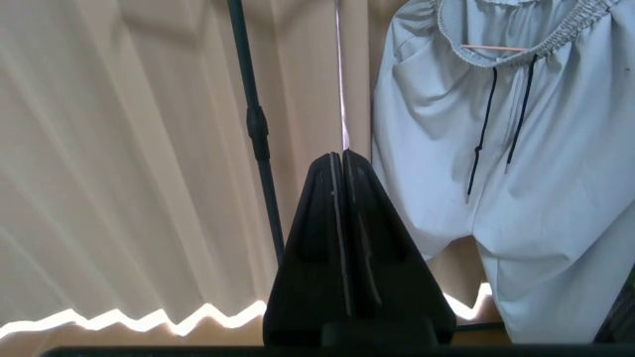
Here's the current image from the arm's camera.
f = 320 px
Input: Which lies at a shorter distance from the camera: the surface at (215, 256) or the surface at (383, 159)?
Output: The surface at (383, 159).
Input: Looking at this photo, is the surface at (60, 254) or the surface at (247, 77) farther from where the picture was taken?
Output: The surface at (60, 254).
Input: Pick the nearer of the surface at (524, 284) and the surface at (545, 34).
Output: The surface at (545, 34).
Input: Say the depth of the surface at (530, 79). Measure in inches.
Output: 18.8 inches.
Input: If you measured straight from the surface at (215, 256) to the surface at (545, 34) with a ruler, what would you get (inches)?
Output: 37.8 inches.
